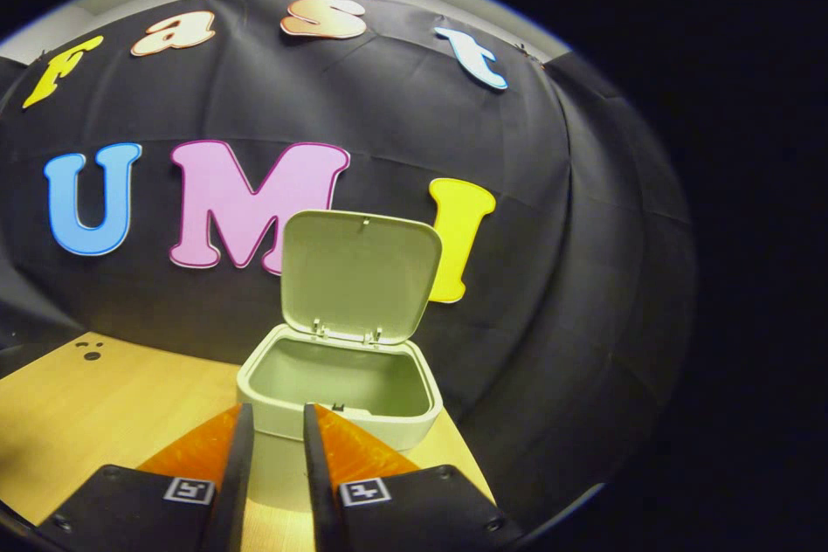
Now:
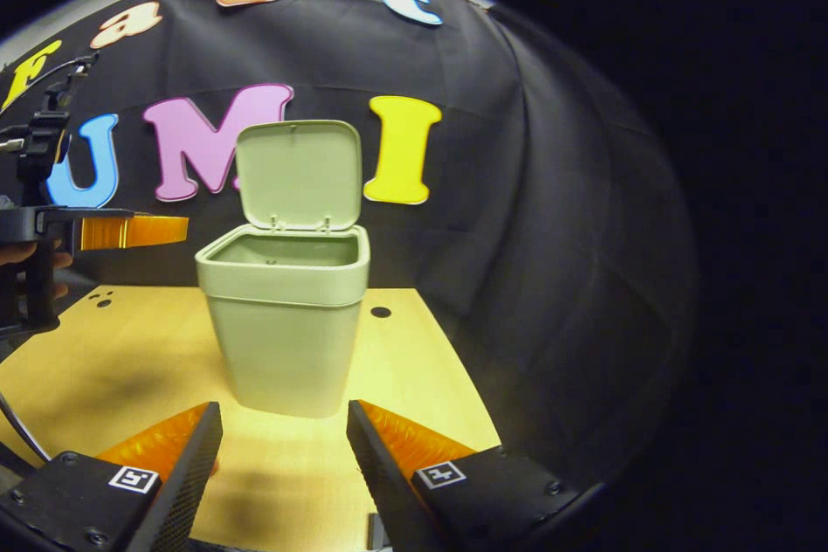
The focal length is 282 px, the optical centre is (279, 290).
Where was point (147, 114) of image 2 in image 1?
[176, 154]
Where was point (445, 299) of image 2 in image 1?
[458, 394]
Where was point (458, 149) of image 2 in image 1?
[501, 242]
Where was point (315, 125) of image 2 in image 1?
[391, 225]
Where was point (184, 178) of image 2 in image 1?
[207, 243]
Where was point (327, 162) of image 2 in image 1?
[394, 268]
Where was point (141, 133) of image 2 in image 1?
[166, 175]
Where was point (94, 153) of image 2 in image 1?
[108, 187]
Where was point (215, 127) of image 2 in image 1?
[253, 187]
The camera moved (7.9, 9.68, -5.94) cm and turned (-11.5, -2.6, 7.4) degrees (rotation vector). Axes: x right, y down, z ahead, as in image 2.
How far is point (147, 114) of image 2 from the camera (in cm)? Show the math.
Match in image 1: (176, 154)
Lens distortion: too large to triangulate
Depth: about 48.8 cm
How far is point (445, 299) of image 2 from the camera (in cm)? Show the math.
Match in image 1: (458, 394)
Lens distortion: too large to triangulate
Depth: about 72.4 cm
